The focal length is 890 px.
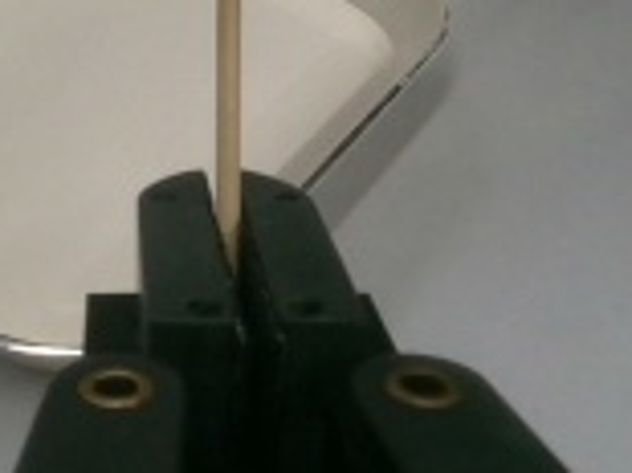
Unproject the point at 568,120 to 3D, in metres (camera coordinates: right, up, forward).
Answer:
(0.059, 0.029, 0.231)

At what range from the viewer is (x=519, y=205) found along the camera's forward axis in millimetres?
209

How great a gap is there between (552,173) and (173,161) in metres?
0.09

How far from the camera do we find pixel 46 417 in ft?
0.22

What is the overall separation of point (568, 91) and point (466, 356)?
90 millimetres

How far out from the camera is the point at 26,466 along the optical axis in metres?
0.06

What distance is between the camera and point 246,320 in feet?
0.29

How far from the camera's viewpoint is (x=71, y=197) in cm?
17.8

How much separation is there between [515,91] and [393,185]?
0.165 feet

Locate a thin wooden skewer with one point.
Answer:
(230,10)

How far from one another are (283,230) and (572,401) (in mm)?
103

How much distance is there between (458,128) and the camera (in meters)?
0.22

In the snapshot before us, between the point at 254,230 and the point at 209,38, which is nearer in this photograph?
the point at 254,230

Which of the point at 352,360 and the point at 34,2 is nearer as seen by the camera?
the point at 352,360

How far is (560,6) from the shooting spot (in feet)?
0.86

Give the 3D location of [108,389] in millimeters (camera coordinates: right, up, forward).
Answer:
(-17, -12, 71)

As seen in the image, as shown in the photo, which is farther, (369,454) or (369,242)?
(369,242)

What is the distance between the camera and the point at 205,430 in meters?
0.08
